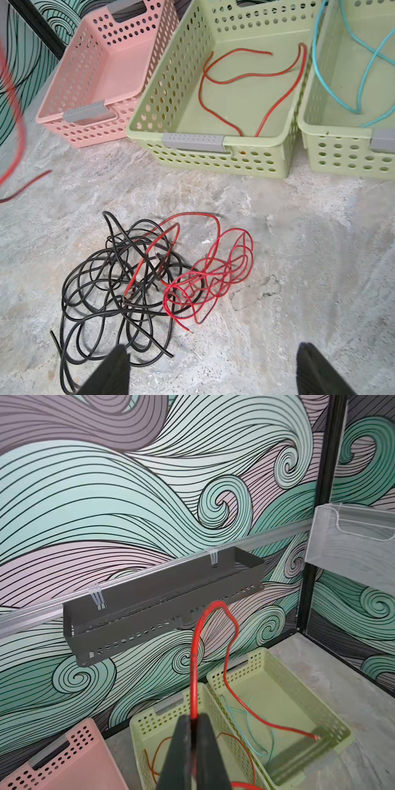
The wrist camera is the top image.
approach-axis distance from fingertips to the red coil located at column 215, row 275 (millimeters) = 180
